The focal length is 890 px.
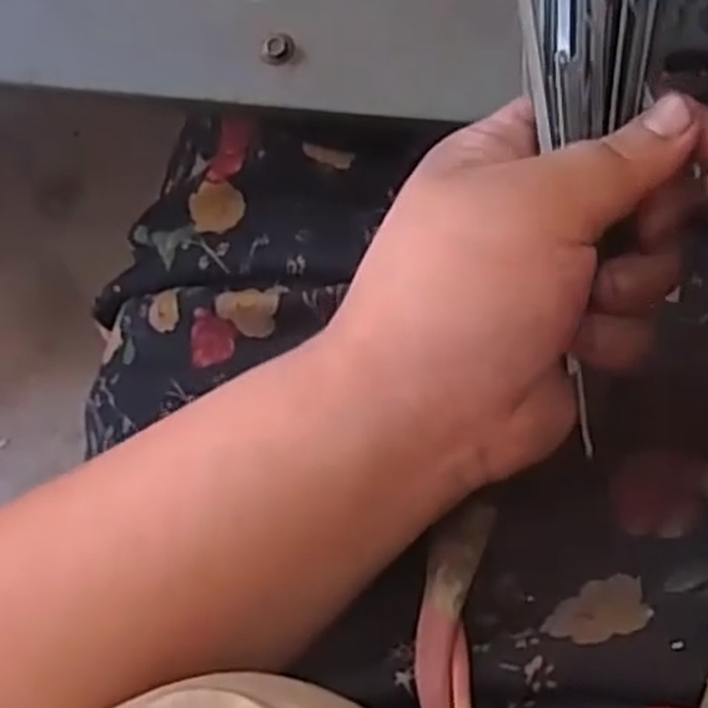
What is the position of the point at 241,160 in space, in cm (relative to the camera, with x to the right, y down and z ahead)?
(-5.3, -9.3, 42.3)

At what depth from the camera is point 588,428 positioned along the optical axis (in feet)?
0.867

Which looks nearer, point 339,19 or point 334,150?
point 339,19

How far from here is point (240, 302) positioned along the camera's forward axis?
405 millimetres

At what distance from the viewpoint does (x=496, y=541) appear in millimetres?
255

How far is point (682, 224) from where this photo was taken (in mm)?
246

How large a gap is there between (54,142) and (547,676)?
2.679 ft

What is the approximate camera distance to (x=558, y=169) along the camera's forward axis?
224 millimetres

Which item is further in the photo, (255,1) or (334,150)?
(334,150)

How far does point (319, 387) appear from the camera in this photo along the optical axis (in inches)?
8.98

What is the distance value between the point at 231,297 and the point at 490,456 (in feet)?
0.652

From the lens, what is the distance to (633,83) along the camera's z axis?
237 mm

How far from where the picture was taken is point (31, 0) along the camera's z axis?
1.292 ft

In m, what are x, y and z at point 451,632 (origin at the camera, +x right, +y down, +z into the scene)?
(0.025, 0.070, 0.231)

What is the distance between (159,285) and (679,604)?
296 mm

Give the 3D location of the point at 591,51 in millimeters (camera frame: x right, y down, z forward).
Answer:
(64, -82, 233)

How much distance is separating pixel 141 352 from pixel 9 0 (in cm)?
17.4

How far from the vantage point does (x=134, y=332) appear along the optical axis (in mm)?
460

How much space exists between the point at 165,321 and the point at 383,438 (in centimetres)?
23.8

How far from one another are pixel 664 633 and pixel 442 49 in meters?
0.235
